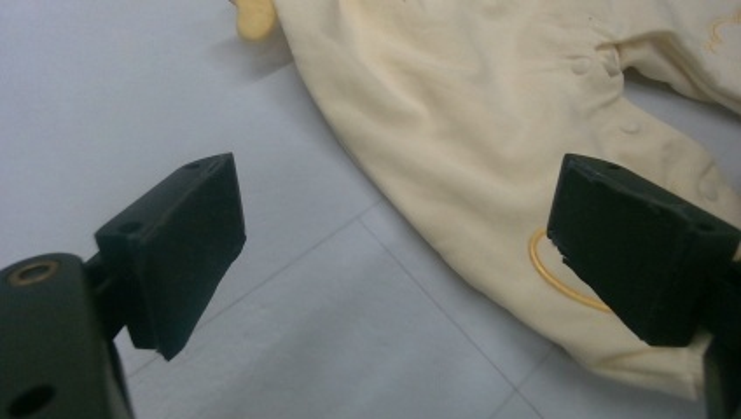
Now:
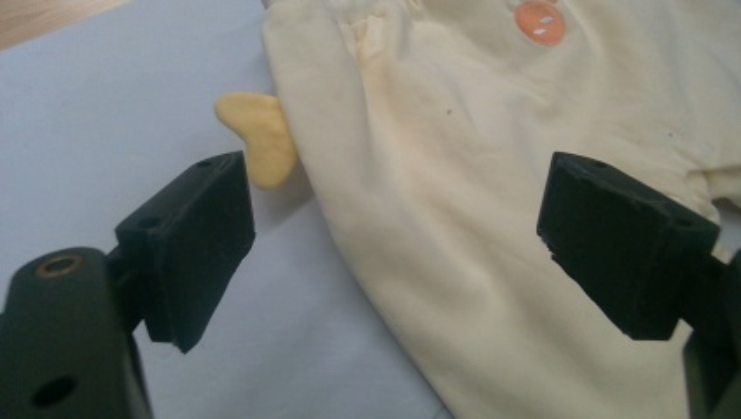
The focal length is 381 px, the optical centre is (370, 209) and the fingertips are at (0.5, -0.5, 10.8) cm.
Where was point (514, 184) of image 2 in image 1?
[452, 47]
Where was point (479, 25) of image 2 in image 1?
out of view
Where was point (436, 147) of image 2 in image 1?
[393, 25]
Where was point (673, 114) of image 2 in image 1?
[595, 4]
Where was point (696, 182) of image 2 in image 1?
[607, 50]
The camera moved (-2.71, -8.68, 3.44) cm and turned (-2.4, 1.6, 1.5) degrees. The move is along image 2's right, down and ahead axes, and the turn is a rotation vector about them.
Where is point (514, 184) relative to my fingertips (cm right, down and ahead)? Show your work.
Same point in image 1: (452, 47)
Lens distortion: small
With the camera's turn undone = (452, 47) rotated by (2.4, -1.6, -1.5) degrees = (438, 27)
Shift in y = 27 - 184 = -157 px
Pixels from centre = 27 - 209 = -182 px
Depth = (focal length · move down - pixels from centre · move ahead) / shift = (381 · (-8.68) - (-182) · 3.44) / (-157) = (-3307.08 - (-626.08)) / (-157) = -2681 / (-157) = 17.1 cm
Right of the camera = (x - centre x) · depth / focal length = (514 - 370) · 17.1 / 381 = 6.5 cm
Down from the camera = (y - centre y) · depth / focal length = (184 - 209) · 17.1 / 381 = -1.1 cm
From the fingertips = (right, down, depth) - fingertips = (6.5, -1.1, 17.1) - (0.5, -0.5, 10.8) = (6.0, -0.6, 6.3) cm
Would the fingertips close on that exact spot? no
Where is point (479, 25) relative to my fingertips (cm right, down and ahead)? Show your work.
Same point in image 1: out of view, so can't triangulate
Depth by eye ≈ 22.2 cm
Right of the camera ≈ 6.4 cm
Down from the camera ≈ -10.9 cm
From the fingertips = (right, down, depth) - fingertips = (6.4, -10.9, 22.2) - (0.5, -0.5, 10.8) = (5.9, -10.4, 11.4) cm
Would the fingertips close on that exact spot? no
